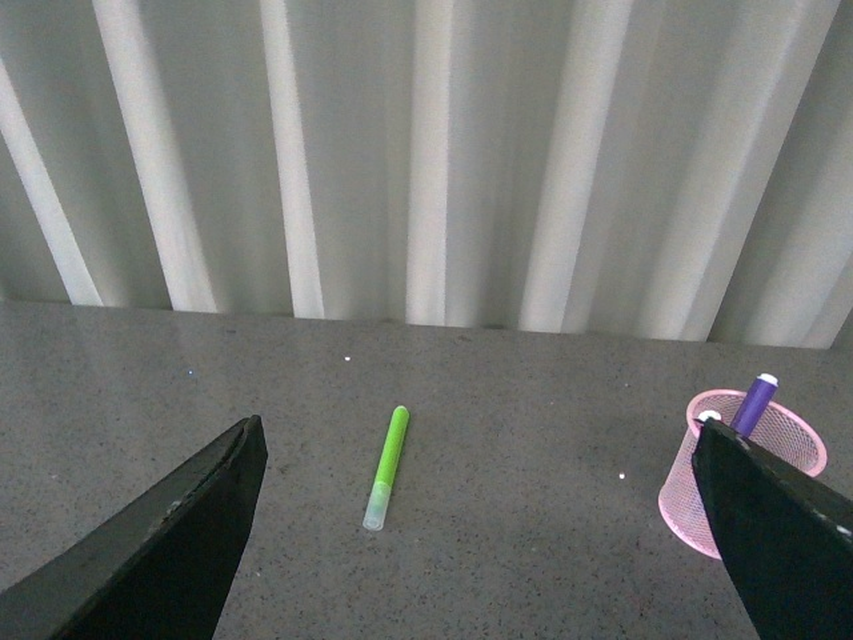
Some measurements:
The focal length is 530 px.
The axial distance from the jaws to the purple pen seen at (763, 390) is 17.8 centimeters.
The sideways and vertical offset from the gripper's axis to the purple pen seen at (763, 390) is 19.4 centimeters right and 12.2 centimeters down.
